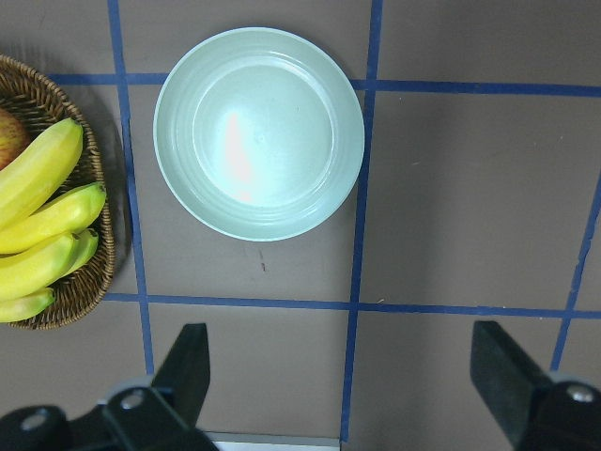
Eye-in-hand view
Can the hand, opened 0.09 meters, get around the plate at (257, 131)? No.
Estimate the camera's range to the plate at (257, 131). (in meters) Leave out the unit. 0.423
